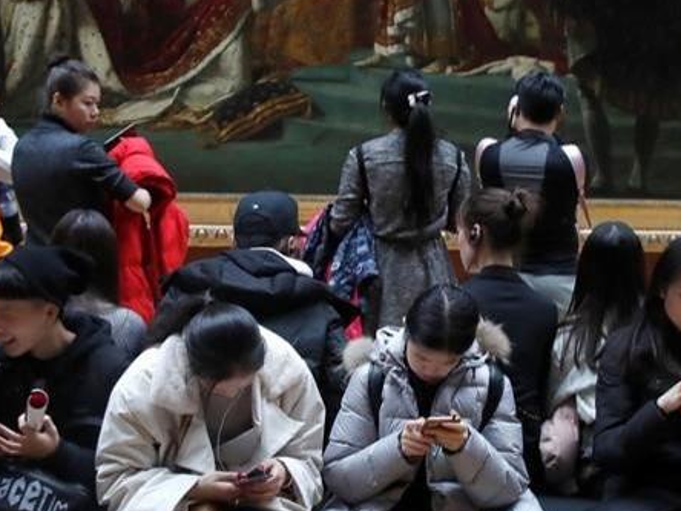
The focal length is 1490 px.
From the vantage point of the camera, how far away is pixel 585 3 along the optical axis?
1031 cm

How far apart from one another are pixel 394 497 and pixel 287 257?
1057 millimetres

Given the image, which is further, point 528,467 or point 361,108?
point 361,108

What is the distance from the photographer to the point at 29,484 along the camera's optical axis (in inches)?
157

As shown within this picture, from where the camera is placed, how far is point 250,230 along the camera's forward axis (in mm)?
5027

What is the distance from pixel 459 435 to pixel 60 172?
7.52 feet

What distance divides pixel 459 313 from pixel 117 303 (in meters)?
1.38

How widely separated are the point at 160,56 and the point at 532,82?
15.4 feet

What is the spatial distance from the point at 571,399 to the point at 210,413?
1186mm

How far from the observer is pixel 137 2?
1026 centimetres

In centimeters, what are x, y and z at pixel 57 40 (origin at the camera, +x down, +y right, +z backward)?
(-147, -194, -1024)

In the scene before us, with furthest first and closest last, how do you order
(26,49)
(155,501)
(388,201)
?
(26,49), (388,201), (155,501)

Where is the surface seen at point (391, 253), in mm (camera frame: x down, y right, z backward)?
(-6, 209, -6086)

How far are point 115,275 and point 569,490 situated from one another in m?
1.61

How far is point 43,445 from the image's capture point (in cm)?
397

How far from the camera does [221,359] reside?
3871 millimetres

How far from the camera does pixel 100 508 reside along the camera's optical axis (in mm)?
4039

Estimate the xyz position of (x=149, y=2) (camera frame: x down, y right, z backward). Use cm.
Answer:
(-174, -131, -1026)

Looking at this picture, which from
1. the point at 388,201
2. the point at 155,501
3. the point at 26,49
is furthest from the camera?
the point at 26,49

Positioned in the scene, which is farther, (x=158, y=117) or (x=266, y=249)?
(x=158, y=117)

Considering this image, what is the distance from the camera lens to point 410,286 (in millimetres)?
6040

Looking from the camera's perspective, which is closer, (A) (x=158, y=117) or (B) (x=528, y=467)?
(B) (x=528, y=467)

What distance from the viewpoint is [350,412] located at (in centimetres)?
423
